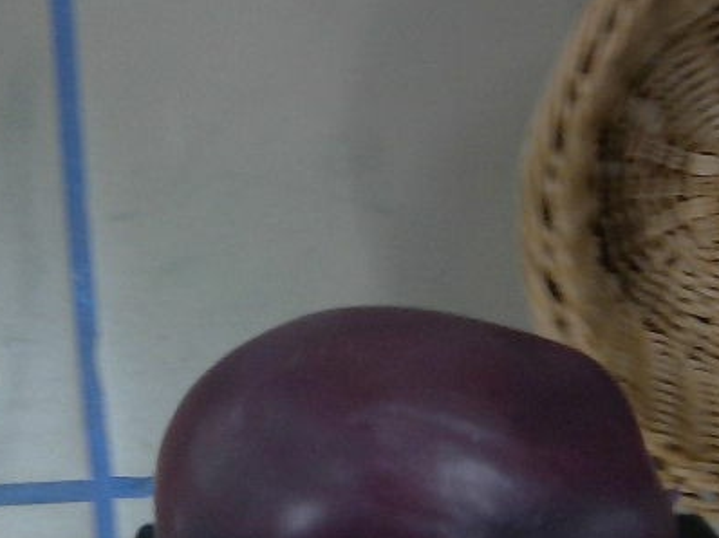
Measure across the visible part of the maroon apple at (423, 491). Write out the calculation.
True span ~ 8.7 cm
Edge pixels: (156, 491), (663, 491)
Span in pixels = 663 - 156 = 507 px
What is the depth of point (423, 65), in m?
0.346
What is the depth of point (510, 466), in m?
0.132
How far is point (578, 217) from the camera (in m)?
0.313
